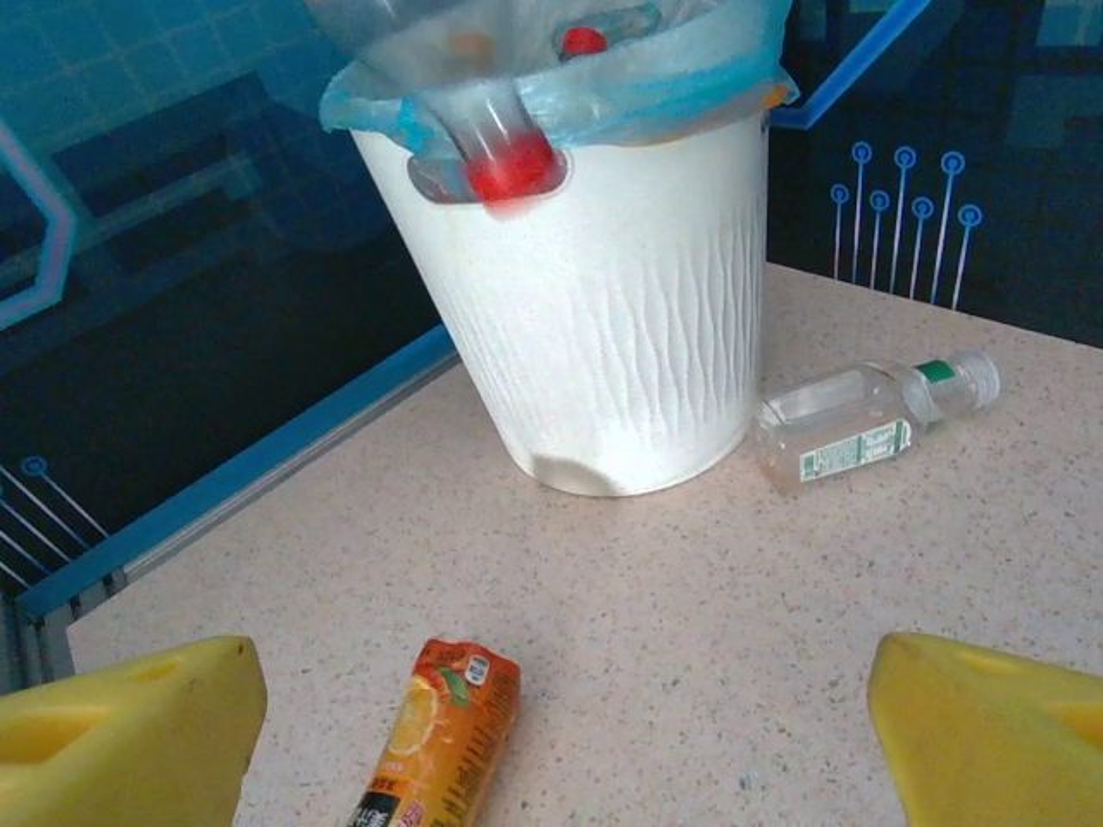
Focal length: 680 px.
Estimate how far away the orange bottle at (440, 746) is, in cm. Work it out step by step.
Real span ≈ 5.6 cm
Endpoints: (394, 727), (494, 769)
Apparent span = √((494 − 394)² + (769 − 727)²) = 108 px
Distance from the camera = focal length × real span ÷ apparent span = 680 × 5.6 ÷ 108 = 35.3 cm
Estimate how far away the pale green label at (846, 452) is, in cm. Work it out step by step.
Real span ≈ 7.7 cm
Endpoints: (800, 467), (910, 433)
Apparent span = √((910 − 800)² + (467 − 433)²) = 115 px
Distance from the camera = focal length × real span ÷ apparent span = 680 × 7.7 ÷ 115 = 45.5 cm
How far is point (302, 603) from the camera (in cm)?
49.8
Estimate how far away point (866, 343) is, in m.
0.563
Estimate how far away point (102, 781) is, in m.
0.062
